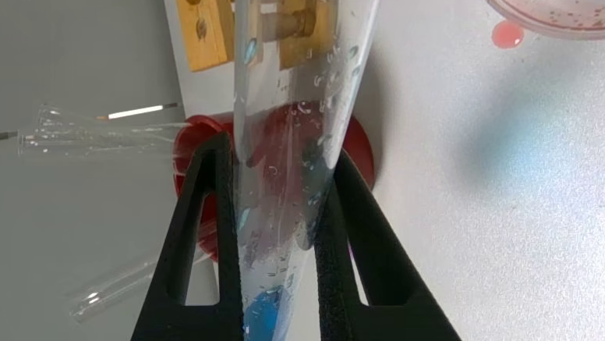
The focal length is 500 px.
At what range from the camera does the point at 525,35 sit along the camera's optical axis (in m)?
0.219

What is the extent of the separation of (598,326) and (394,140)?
0.121 meters

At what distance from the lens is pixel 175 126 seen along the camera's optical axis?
45.7 centimetres

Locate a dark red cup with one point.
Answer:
(360, 150)

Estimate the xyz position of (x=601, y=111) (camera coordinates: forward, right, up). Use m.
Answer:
(0.207, 0.111, 0.022)

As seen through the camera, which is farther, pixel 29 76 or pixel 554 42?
pixel 29 76

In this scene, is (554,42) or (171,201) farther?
(171,201)

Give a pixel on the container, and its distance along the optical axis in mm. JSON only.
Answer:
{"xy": [517, 0], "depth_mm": 183}

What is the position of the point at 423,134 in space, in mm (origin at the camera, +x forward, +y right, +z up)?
(267, 60, 18)

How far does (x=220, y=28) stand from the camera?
0.734 feet

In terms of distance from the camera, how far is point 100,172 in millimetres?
414

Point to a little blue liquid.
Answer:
(263,328)

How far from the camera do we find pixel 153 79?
441mm

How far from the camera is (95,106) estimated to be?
1.342ft

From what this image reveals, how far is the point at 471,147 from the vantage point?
249mm

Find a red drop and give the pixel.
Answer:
(507, 33)

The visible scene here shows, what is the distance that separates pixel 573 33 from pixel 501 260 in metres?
0.119

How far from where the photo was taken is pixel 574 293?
0.758 ft

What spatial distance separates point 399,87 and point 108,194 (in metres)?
0.272

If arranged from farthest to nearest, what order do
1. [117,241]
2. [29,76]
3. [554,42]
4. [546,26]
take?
[117,241], [29,76], [554,42], [546,26]
